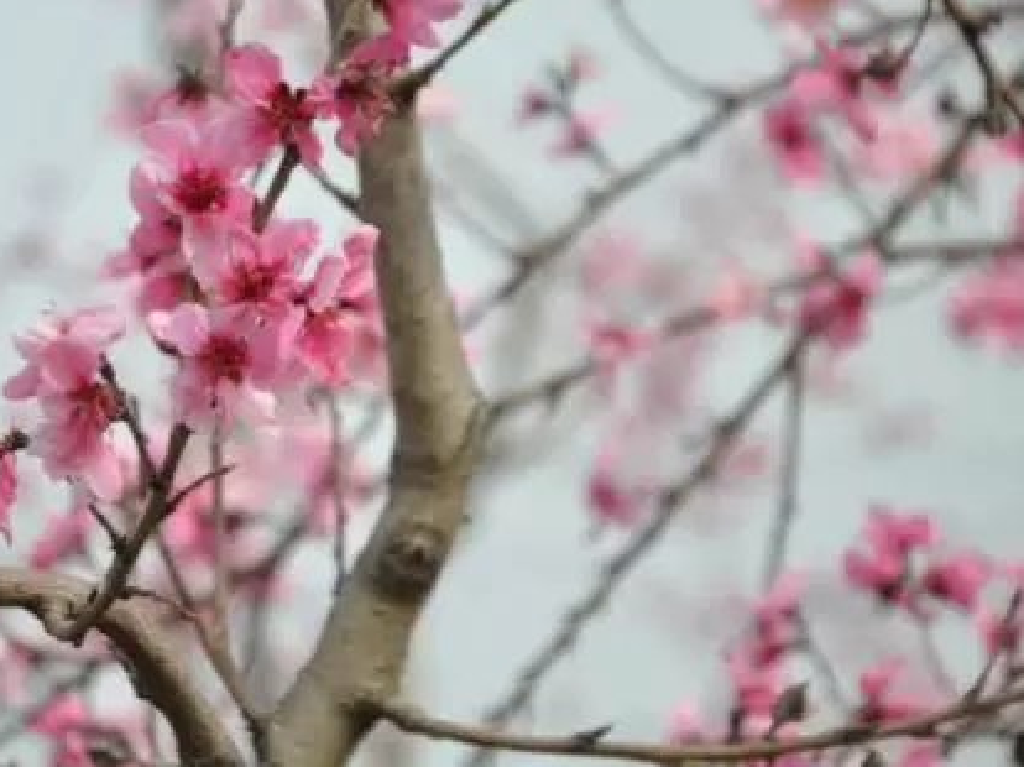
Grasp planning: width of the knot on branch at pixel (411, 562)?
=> Around 0.7 in, I'd say.
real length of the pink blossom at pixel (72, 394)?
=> 1.7 in or so.
